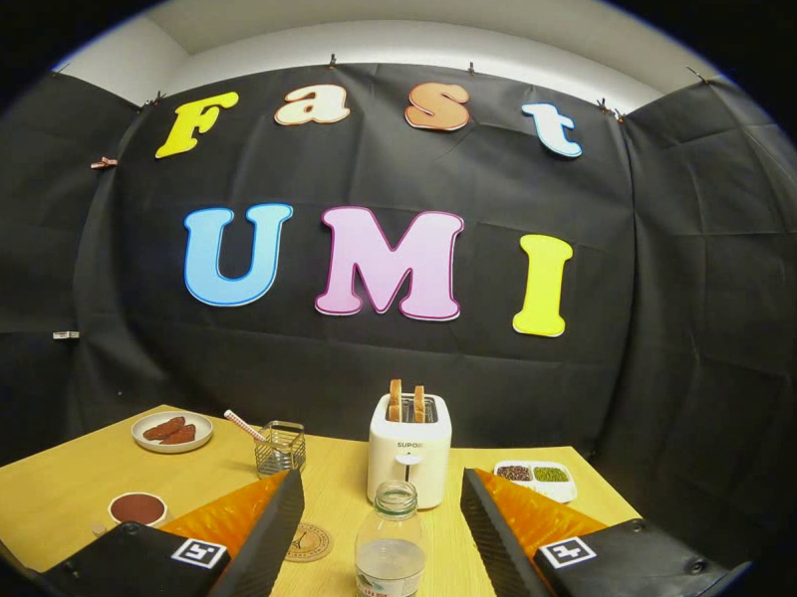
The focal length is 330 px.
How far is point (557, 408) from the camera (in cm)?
77.8
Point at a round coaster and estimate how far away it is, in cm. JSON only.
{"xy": [310, 547], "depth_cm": 32.3}
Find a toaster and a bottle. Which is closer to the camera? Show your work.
Toaster: at (406, 443), depth ≈ 41.8 cm
Bottle: at (390, 537), depth ≈ 19.0 cm
Depths: 19.0 < 41.8
Answer: bottle
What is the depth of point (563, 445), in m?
0.794
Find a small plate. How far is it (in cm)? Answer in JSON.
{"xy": [145, 423], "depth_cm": 61.9}
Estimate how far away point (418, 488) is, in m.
0.424
